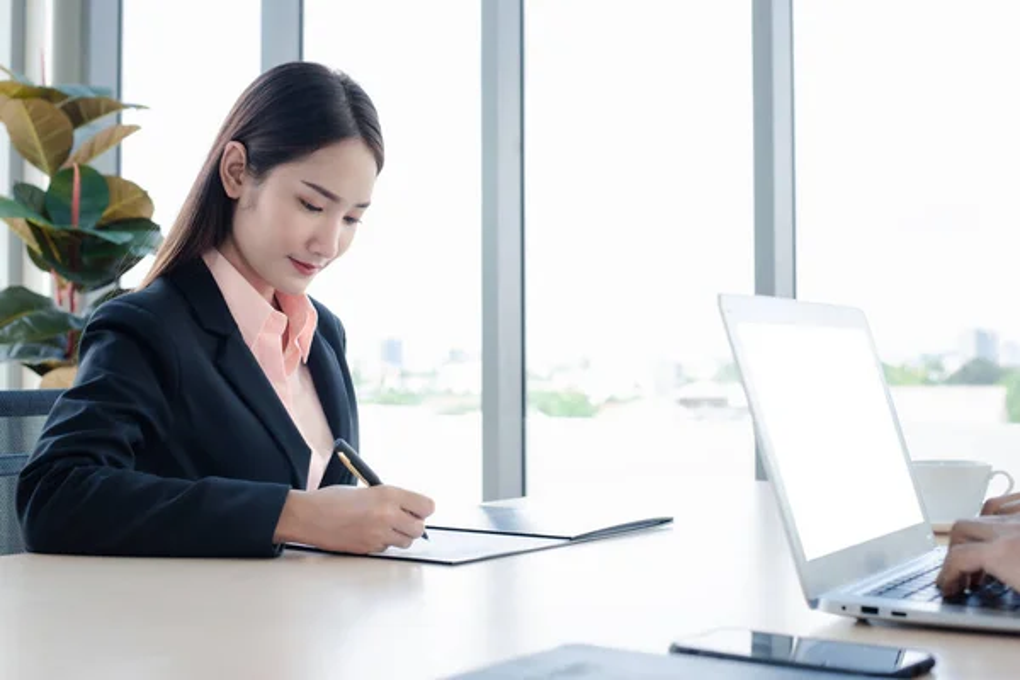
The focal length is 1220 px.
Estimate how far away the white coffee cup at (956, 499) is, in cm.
151.6
